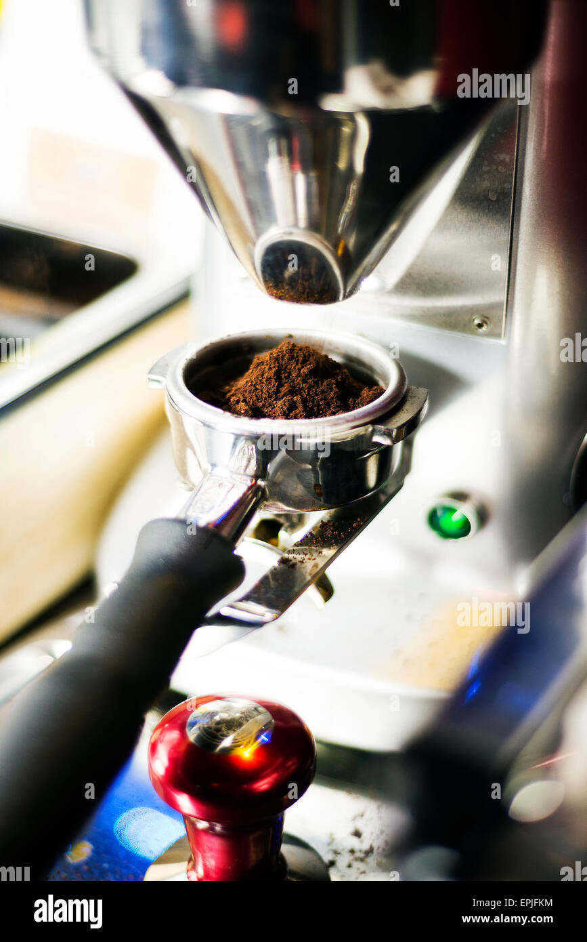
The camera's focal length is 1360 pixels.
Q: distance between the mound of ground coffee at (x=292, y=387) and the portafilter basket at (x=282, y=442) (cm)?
3.0

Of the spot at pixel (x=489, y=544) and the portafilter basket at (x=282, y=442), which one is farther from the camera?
spot at pixel (x=489, y=544)

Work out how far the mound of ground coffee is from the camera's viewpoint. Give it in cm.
43.0

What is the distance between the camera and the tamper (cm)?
38.9

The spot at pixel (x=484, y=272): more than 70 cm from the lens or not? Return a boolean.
False

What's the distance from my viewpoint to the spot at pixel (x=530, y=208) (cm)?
42.5

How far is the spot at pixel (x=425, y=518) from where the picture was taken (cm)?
47.7

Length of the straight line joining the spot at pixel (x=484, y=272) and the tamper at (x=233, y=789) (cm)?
18.3

